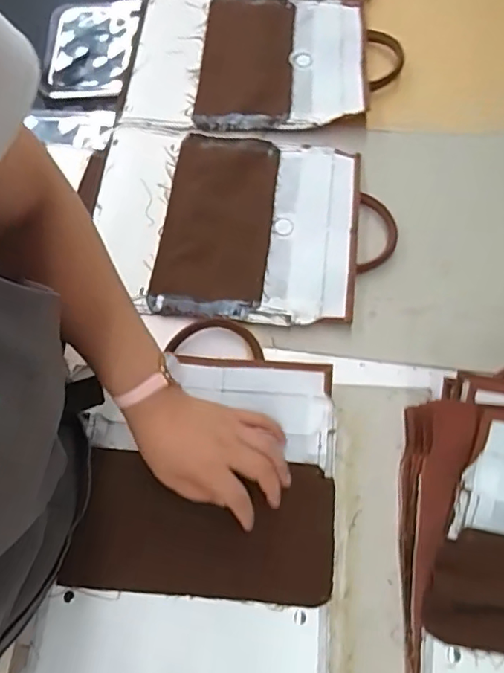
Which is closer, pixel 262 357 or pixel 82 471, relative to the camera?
pixel 82 471

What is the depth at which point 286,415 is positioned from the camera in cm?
51.4

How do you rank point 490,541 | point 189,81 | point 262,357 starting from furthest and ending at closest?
1. point 189,81
2. point 262,357
3. point 490,541

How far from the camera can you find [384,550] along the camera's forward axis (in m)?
0.480

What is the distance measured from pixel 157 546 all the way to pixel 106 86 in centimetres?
98.3

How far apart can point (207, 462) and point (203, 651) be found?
161mm

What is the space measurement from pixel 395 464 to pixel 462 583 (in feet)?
0.395

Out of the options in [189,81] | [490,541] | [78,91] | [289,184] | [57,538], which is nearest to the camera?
[57,538]

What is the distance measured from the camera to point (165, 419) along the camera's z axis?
0.438 meters

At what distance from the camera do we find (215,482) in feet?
1.450

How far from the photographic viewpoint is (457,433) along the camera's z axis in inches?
17.24

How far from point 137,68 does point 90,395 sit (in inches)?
19.20

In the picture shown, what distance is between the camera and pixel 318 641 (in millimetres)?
446

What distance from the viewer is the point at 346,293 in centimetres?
57.6

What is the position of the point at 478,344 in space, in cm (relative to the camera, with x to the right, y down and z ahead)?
(23.7, 0.9, 55.9)

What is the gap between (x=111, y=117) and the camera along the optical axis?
3.418 ft

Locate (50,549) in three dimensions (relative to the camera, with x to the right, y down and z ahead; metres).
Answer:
(-0.145, 0.153, 0.379)

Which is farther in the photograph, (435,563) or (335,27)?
(335,27)

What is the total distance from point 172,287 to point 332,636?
1.266 ft

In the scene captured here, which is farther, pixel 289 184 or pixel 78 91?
pixel 78 91

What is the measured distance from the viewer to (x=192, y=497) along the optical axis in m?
0.461

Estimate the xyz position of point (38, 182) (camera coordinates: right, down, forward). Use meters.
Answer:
(-0.140, -0.100, 0.351)

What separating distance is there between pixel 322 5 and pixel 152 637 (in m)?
0.815
